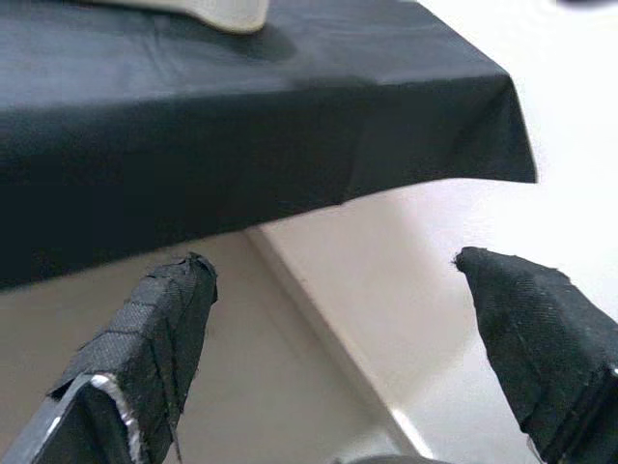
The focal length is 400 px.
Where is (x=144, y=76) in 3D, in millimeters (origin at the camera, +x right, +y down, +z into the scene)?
(-100, -93, 232)

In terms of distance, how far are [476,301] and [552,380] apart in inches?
1.05

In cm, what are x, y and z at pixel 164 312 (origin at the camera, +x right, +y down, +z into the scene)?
(-2.8, 1.5, 7.4)

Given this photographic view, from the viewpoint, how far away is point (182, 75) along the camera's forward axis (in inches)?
9.54

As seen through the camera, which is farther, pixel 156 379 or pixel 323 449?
pixel 323 449

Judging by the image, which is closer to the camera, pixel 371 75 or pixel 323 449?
pixel 371 75

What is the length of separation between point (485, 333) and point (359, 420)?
0.910m

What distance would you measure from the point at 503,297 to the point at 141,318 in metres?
0.072

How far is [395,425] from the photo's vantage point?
34.64 inches

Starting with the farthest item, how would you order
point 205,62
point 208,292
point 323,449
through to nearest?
point 323,449 → point 205,62 → point 208,292

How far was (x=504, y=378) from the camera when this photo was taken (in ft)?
0.273

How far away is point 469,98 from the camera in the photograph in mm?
388

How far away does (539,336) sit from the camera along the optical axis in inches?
2.83

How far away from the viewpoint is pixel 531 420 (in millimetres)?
74

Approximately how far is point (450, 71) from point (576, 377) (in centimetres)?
36.1

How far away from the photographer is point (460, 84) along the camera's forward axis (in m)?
0.369

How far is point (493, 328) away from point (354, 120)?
26.2 centimetres

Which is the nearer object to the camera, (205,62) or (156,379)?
(156,379)

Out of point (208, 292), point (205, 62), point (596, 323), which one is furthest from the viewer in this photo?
point (205, 62)

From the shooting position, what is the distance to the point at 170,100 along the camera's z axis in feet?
0.773

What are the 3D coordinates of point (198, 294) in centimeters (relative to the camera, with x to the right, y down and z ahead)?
(-2.5, 1.4, 8.7)

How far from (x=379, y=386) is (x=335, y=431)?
139 mm

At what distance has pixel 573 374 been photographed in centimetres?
6.5
